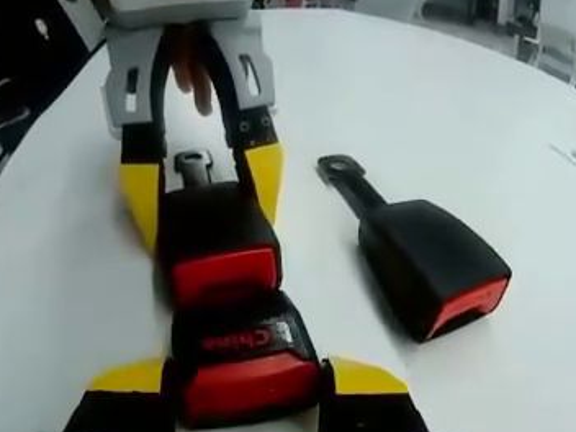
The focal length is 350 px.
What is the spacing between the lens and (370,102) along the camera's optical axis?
0.387m

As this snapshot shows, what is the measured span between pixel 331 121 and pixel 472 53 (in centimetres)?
78.7

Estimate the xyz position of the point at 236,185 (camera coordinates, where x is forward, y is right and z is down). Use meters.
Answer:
(0.192, -0.029, -0.017)

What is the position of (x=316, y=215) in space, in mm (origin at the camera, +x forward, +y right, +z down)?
(213, 18, -1)

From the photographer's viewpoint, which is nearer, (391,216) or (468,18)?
(391,216)

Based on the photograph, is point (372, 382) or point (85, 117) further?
point (85, 117)

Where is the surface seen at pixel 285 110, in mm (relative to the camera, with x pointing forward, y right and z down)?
(353, -1, -111)

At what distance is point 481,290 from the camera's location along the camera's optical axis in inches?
5.10

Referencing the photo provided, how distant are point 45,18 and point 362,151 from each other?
1.009 m

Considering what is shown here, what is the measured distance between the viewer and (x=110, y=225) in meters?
0.199

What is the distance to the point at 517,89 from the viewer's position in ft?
1.791

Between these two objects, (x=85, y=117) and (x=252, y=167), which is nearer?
(x=252, y=167)

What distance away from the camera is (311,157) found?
0.270 meters

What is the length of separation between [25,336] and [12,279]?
1.92 inches

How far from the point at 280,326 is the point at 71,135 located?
334mm

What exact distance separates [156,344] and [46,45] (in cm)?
106.1

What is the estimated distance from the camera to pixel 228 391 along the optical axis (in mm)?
98

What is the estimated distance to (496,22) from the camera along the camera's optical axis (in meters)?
4.298

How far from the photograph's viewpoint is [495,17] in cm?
427.7

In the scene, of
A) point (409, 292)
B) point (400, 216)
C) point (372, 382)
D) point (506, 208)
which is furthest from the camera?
point (506, 208)

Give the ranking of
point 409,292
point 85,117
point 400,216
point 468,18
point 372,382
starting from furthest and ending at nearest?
point 468,18
point 85,117
point 400,216
point 409,292
point 372,382

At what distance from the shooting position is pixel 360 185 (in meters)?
0.230

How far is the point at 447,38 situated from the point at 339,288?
118.6 cm
